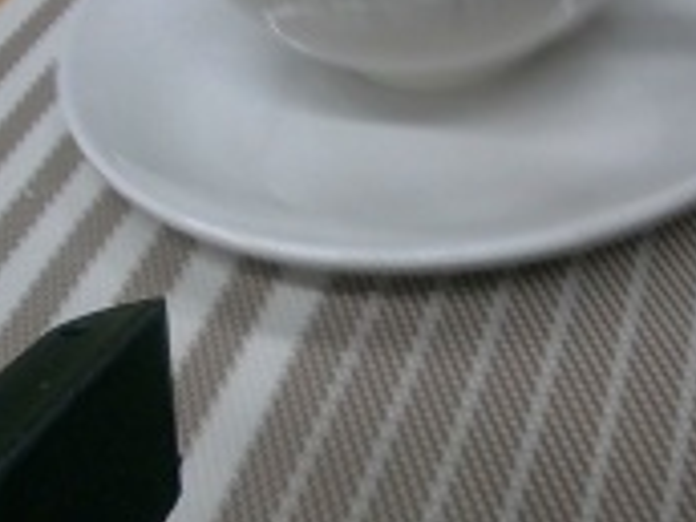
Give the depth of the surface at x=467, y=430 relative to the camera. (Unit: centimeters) The camera is 15.9 centimeters from the surface at x=467, y=430.
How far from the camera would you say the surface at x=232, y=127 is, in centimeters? I'd say 22.3 centimeters.
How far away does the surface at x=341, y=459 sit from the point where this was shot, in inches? I'd estimate 6.3 inches.
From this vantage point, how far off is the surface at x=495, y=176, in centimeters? 19.7 centimeters.
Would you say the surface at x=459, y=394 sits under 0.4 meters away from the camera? Yep
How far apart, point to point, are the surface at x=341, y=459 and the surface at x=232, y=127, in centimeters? ~9.7 centimeters
